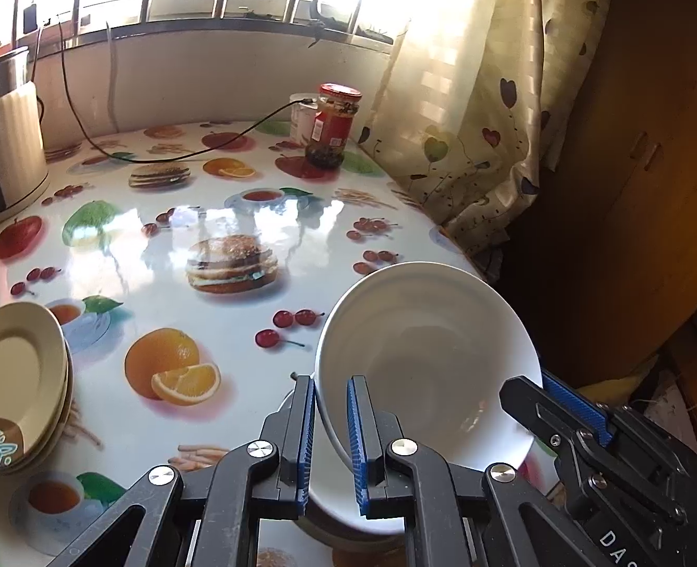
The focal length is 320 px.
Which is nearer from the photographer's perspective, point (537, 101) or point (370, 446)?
point (370, 446)

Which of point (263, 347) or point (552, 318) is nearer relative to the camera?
point (263, 347)

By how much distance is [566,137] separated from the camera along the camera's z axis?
0.764 meters

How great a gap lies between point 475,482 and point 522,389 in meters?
0.076

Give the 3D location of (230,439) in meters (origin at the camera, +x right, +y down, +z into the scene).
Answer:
(-0.082, 0.110, 0.196)

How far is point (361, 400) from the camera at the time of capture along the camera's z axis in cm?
10.0

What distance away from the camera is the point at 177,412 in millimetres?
196

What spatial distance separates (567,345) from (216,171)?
1.077m

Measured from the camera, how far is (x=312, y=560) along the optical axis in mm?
152

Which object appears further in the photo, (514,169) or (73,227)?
(514,169)

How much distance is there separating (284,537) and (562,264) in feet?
3.398

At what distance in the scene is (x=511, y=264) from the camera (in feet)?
3.288

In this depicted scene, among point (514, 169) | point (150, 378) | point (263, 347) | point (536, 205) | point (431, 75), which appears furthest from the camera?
point (536, 205)

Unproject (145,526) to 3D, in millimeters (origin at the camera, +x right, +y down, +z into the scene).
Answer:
(-41, 49, 41)

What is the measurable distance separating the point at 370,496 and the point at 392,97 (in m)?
0.673

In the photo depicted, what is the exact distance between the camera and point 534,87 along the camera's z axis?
0.429 metres

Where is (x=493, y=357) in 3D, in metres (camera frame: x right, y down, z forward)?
(0.078, 0.038, 0.156)

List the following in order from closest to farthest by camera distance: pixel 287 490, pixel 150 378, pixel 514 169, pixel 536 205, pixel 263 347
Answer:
pixel 287 490
pixel 150 378
pixel 263 347
pixel 514 169
pixel 536 205

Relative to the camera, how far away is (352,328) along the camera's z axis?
0.466ft

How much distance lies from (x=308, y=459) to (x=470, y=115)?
0.735 meters

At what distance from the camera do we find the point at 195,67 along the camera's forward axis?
1.498 feet

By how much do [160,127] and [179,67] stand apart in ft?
0.419

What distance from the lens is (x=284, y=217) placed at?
0.384 meters
